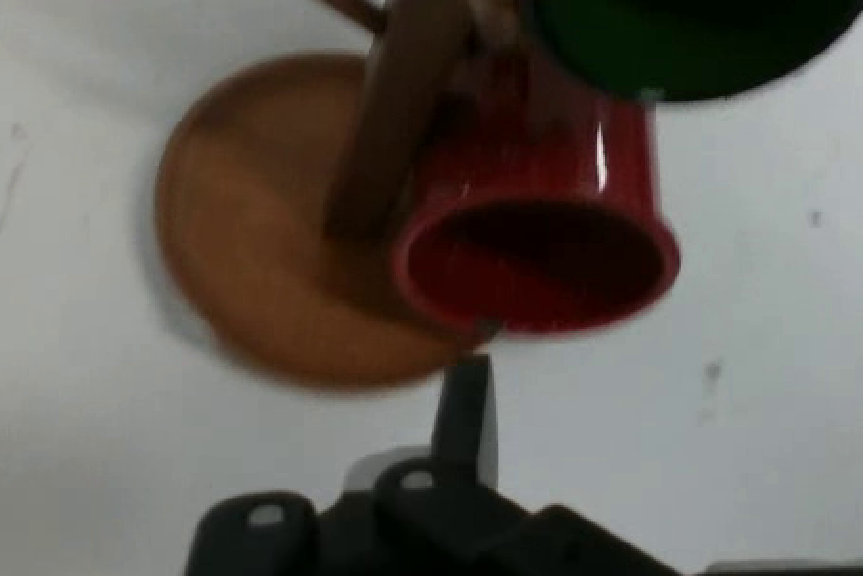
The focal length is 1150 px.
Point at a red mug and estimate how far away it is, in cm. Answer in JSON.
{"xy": [534, 232], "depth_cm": 45.1}
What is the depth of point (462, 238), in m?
0.439
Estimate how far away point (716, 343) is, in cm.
49.4
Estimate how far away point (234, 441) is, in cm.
41.3
